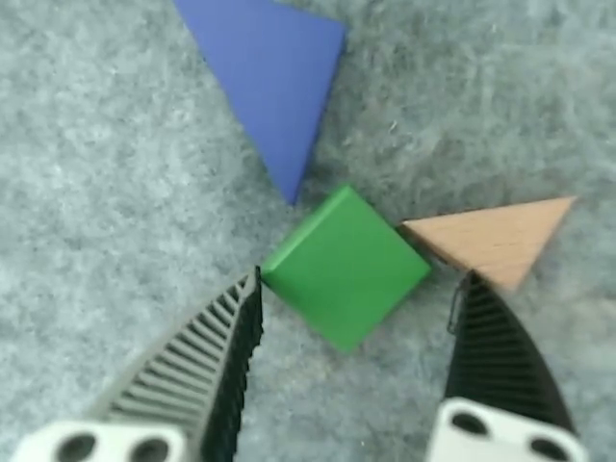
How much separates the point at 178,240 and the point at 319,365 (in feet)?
0.189

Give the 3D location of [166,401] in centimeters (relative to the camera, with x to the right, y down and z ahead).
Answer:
(-2.6, 3.2, 8.1)

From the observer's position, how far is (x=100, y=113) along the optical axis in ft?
0.389

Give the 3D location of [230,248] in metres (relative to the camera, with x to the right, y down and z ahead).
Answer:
(-0.023, 0.005, 0.127)

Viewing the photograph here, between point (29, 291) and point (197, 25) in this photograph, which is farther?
point (29, 291)

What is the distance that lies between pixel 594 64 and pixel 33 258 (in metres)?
0.167

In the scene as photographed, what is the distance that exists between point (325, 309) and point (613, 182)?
0.091 meters

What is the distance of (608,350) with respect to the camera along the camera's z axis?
138 millimetres

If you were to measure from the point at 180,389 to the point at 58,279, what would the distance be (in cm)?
6.8

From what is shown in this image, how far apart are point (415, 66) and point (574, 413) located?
122 millimetres

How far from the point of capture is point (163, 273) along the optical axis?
128 mm

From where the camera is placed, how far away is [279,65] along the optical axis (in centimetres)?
10.8

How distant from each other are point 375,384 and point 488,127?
0.084m

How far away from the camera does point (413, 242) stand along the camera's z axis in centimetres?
12.8

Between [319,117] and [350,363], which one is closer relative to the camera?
[319,117]

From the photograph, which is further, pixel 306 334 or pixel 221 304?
pixel 306 334

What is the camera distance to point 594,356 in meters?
0.138

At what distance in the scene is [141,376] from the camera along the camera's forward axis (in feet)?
0.281

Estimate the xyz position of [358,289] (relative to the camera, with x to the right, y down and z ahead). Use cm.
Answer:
(1.4, 1.6, 12.1)

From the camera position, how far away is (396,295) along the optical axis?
0.122 m

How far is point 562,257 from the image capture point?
0.430 ft
